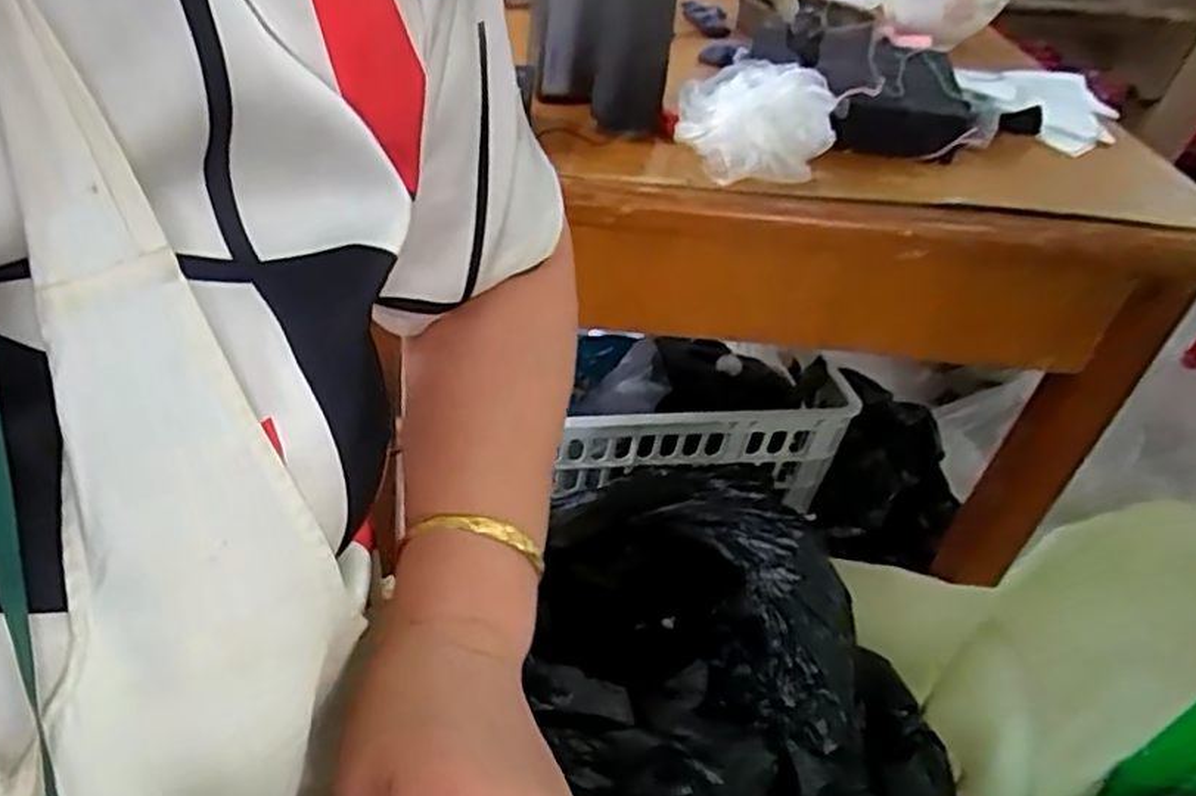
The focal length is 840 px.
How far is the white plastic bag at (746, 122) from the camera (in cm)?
52.7
